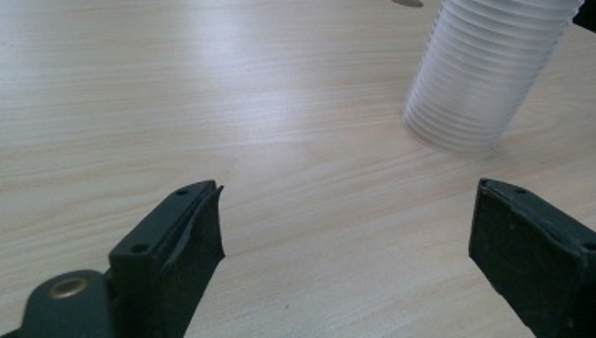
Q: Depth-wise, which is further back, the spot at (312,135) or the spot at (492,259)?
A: The spot at (312,135)
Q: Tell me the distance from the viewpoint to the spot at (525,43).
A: About 7.3 inches
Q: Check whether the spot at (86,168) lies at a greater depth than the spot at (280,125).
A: No
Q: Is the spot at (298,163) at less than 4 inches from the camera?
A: No
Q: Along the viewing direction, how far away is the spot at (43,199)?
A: About 6.6 inches
